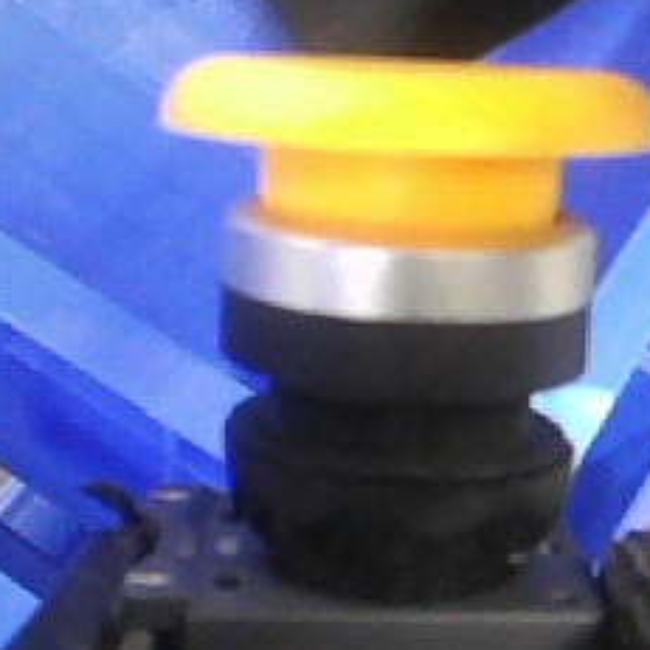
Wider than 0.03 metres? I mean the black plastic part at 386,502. no
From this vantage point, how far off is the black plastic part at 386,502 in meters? 0.103 metres
